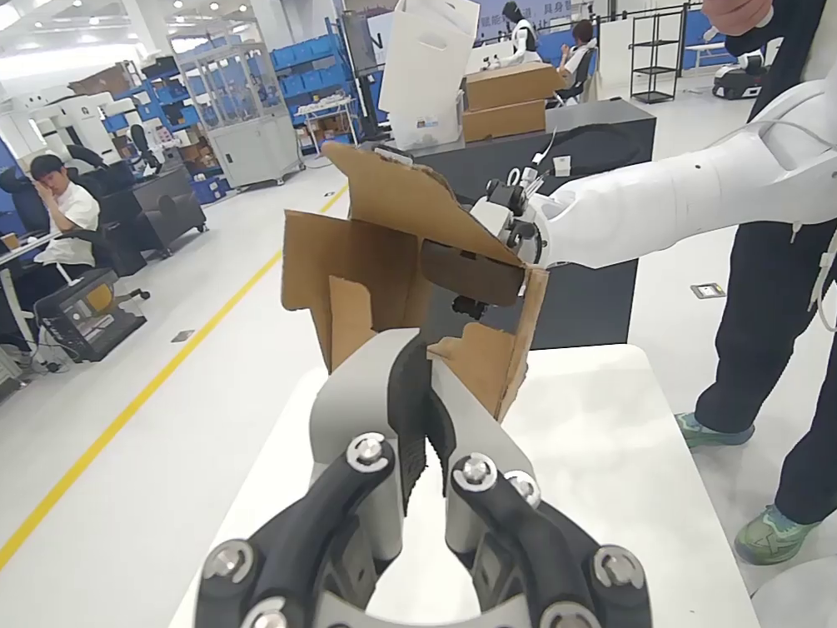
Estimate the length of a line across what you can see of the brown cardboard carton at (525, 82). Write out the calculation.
Physical size ~ 22.6 cm
Edge pixels: (466, 93), (560, 77)
Size in the image = sqrt((560 - 466)**2 + (93 - 77)**2) = 95 px
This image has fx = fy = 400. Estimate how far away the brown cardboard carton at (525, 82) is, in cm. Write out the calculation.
Distance from the camera = focal length * physical size / size in the image = 400 * 22.6 / 95 = 95.2 cm
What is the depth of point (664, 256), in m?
2.14
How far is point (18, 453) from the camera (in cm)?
184.3
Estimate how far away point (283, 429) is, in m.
0.65
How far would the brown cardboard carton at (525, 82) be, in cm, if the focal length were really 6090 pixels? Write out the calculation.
Distance from the camera = focal length * physical size / size in the image = 6090 * 22.6 / 95 = 1448.8 cm
